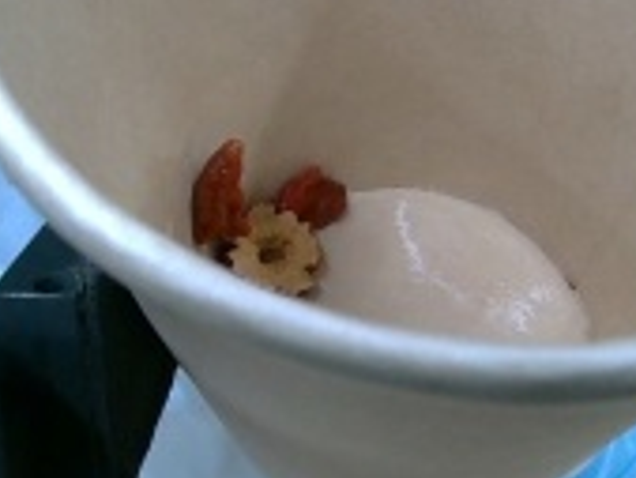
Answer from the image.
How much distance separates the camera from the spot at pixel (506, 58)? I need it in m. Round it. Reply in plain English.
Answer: As far as I can tell, the spot at pixel (506, 58) is 0.11 m from the camera.
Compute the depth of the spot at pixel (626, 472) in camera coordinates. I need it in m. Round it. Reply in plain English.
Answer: From the viewpoint of this photo, the spot at pixel (626, 472) is 0.23 m away.
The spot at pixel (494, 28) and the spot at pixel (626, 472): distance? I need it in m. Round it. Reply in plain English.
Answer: The spot at pixel (494, 28) and the spot at pixel (626, 472) are 0.16 m apart.
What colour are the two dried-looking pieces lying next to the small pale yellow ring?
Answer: They are reddish-orange.
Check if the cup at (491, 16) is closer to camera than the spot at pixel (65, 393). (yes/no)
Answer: no
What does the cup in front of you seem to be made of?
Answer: Paper or thin card.
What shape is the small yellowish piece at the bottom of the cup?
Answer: It is a ring with a jagged, gear-like edge and a small hole in the middle.
